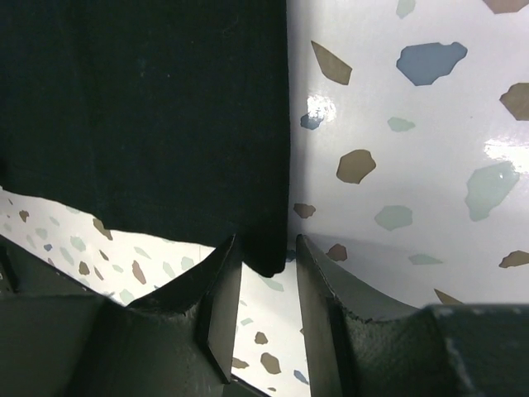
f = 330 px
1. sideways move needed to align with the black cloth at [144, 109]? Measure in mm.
left: 60 mm
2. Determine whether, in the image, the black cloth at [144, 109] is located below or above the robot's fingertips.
above
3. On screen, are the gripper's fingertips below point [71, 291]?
no
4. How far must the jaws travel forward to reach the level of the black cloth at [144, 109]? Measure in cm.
5 cm
